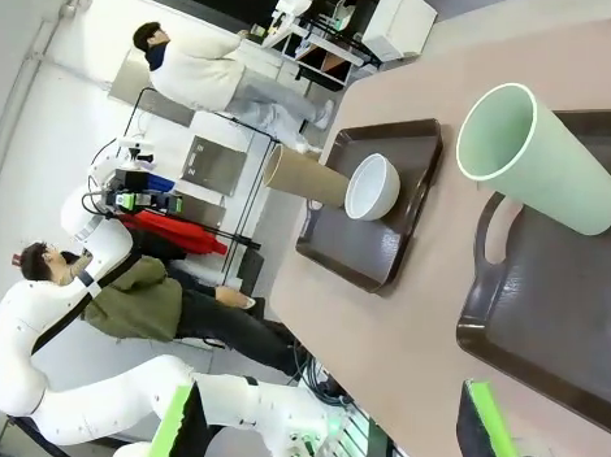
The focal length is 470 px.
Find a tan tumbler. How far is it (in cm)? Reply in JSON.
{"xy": [290, 173], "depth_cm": 85.9}
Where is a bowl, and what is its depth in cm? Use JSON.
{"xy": [372, 195], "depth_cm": 76.0}
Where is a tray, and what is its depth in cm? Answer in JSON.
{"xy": [360, 251], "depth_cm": 81.4}
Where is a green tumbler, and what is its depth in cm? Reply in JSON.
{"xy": [585, 195], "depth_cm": 35.7}
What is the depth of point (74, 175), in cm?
413.0
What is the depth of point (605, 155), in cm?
41.5
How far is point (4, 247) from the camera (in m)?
3.959
